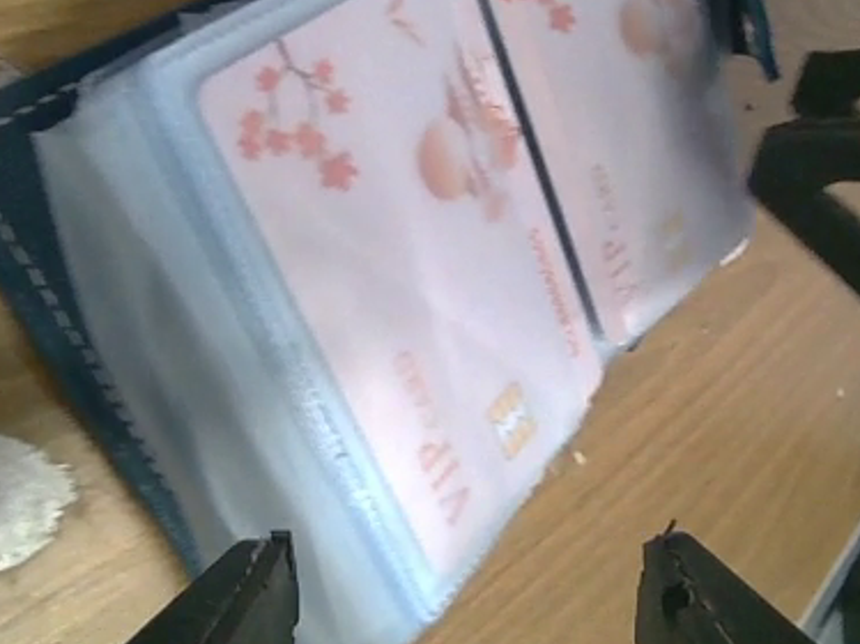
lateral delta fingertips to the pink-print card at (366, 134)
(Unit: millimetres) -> 14 millimetres to the left
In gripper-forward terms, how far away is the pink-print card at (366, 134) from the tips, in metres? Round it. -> 0.05 metres
